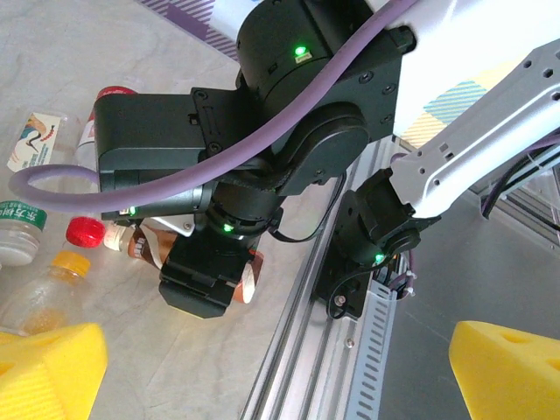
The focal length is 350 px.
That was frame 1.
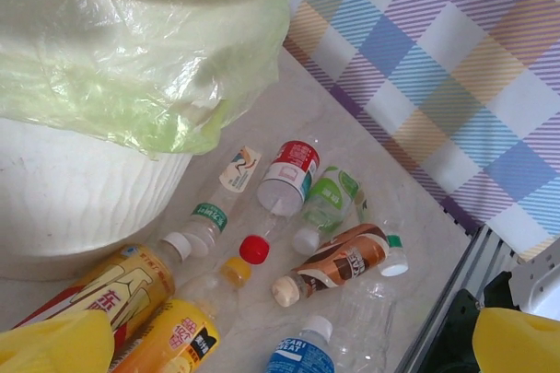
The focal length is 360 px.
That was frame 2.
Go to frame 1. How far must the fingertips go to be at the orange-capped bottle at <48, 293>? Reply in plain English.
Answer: The gap from the gripper tips to the orange-capped bottle at <48, 293> is around 0.301 meters.
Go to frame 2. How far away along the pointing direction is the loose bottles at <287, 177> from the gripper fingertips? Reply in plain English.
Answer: Depth-wise, along the approach, the loose bottles at <287, 177> lies in front of the fingers by 0.353 meters.
